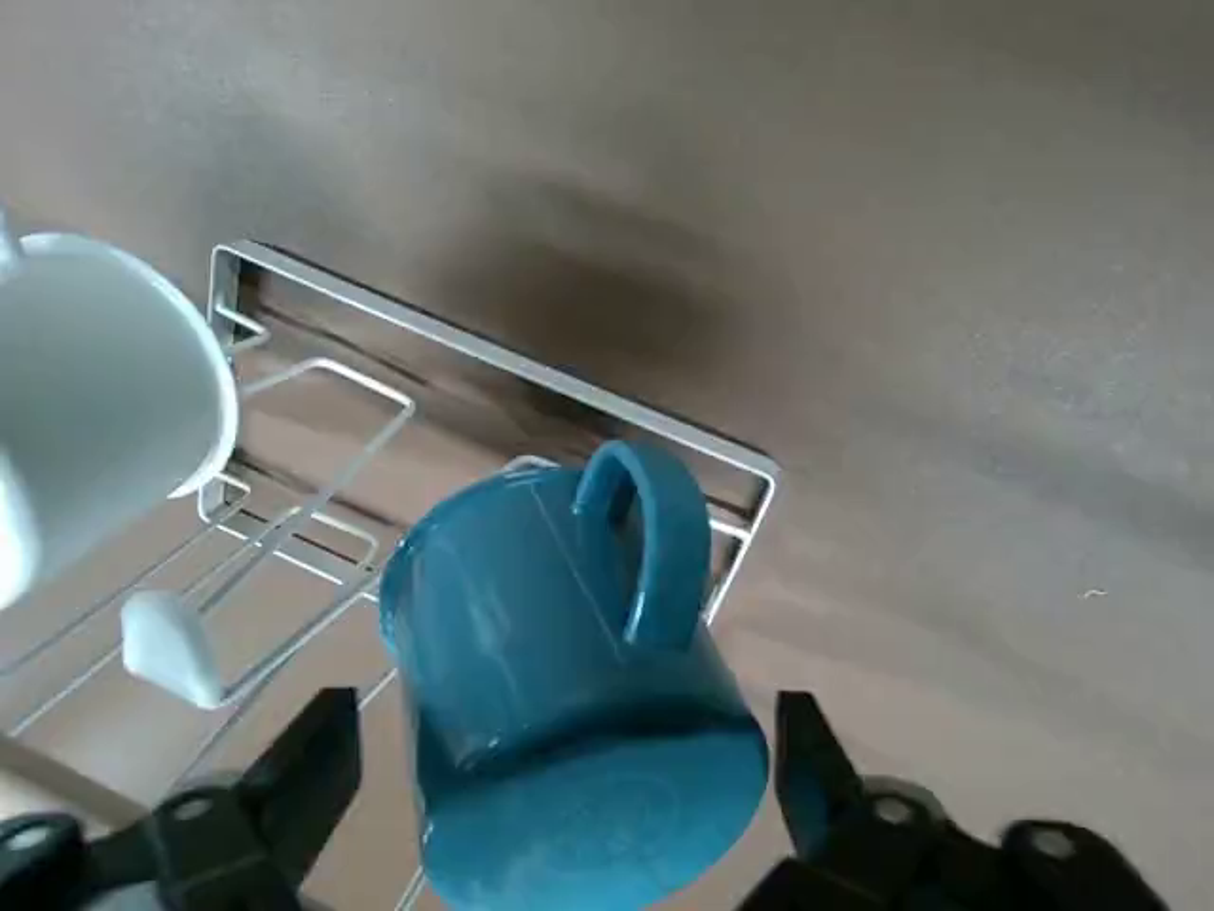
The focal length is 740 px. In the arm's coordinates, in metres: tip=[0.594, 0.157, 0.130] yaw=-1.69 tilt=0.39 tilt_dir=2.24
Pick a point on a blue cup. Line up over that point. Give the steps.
Blue cup: at (570, 693)
Spot straight below the gripper: (571, 704)
Gap right in the image ≈ 0.010 m
Gap up in the image ≈ 0.025 m
Image right, in the arm's axes = (cos(yaw), sin(yaw)) = (cos(-1.69), sin(-1.69)) = (-0.119, -0.993)
Image up, in the arm's axes = (-sin(yaw), cos(yaw)) = (0.993, -0.119)
Move = gap right · image right + gap up · image up = 0.010 · (-0.119, -0.993) + 0.025 · (0.993, -0.119) = (0.024, -0.013) m
New position = tip + move = (0.594, 0.157) + (0.024, -0.013) = (0.618, 0.144) m
Distance to move = √(0.024² + (-0.013)²) = 0.027 m
Already lined up (within 0.02 m)? 0.027 ≥ 0.02, so no
